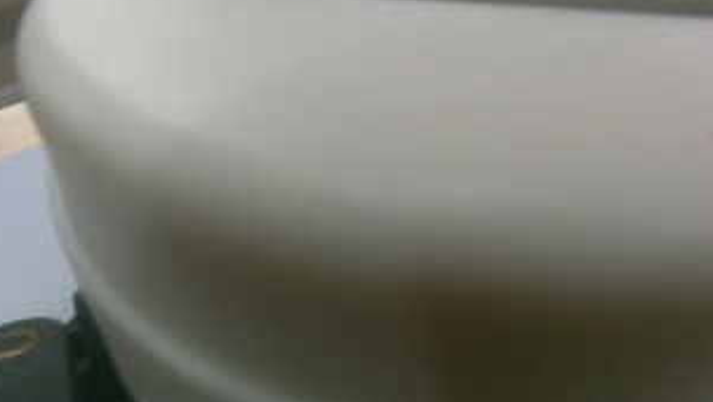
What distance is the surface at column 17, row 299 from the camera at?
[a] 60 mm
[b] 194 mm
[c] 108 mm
[b] 194 mm
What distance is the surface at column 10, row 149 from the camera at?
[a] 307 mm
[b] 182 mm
[a] 307 mm
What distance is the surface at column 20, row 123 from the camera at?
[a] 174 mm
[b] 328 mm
[b] 328 mm
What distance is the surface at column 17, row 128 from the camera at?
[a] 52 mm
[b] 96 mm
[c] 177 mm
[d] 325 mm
[d] 325 mm
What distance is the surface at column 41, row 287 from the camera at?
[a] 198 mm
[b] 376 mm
[a] 198 mm
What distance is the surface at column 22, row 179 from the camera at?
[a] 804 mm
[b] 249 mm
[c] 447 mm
[b] 249 mm
